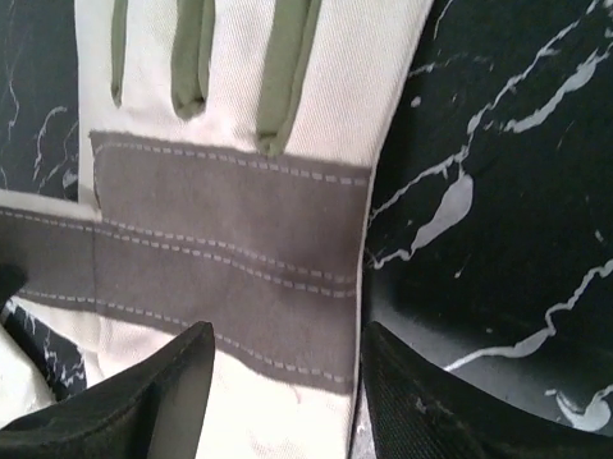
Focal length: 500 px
farther from viewpoint the spot at <143, 93> vs the spot at <288, 21>: The spot at <143, 93>.
point-to-point distance the spot at <280, 169>–the spot at <143, 93>: 6 centimetres.
farther from lens, the spot at <334, 128> or the spot at <44, 114>: The spot at <44, 114>.
the spot at <366, 26> depth: 14 centimetres.
